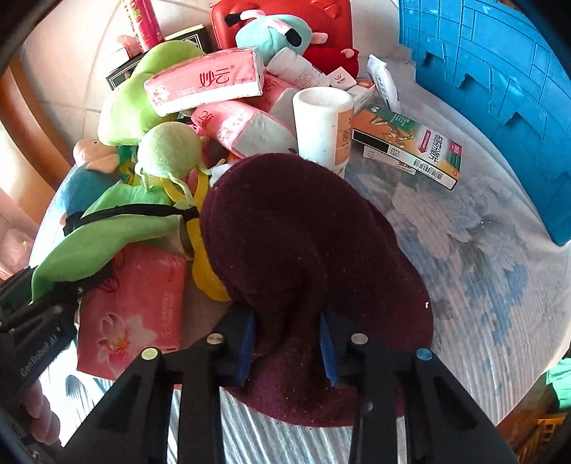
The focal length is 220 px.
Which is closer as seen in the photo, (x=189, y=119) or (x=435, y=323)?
(x=435, y=323)

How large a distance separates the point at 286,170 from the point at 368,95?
23.0 centimetres

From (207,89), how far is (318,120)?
0.113m

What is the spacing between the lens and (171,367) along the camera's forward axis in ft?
0.201

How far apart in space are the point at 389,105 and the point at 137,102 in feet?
1.131

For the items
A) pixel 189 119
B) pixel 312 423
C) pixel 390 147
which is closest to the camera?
pixel 312 423

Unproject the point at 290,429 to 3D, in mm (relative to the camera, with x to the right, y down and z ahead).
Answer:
(5, 149, 126)

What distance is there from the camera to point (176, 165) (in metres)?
0.176

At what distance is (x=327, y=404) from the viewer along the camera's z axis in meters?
0.096

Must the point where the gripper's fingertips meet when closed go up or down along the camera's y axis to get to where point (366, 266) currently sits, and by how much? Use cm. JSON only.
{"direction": "up", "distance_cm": 2.2}

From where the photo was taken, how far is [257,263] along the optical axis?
0.102 m

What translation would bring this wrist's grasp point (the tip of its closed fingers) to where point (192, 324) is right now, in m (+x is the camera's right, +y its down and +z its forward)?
(-0.085, 0.039, 0.048)

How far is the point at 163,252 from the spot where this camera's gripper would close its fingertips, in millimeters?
109

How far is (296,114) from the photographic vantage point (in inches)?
6.44

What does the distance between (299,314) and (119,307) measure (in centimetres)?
12.4

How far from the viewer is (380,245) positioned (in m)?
0.127

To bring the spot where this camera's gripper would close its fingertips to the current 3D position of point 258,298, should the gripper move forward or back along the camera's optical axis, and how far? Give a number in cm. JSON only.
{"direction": "back", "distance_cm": 3.1}

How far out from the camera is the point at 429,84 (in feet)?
1.062

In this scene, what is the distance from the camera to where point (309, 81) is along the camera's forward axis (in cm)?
22.3

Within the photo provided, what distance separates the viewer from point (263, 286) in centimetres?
10.0

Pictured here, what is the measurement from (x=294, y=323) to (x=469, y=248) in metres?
0.210

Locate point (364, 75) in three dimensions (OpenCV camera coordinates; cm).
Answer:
(19.0, -39.9, 38.7)

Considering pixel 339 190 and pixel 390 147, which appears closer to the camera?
pixel 339 190

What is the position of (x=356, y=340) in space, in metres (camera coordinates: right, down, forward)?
(0.027, 0.037, 0.074)

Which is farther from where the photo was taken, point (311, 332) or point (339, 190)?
point (339, 190)

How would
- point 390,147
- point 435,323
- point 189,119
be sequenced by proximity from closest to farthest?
point 435,323, point 390,147, point 189,119

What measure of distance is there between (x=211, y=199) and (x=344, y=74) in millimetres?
285
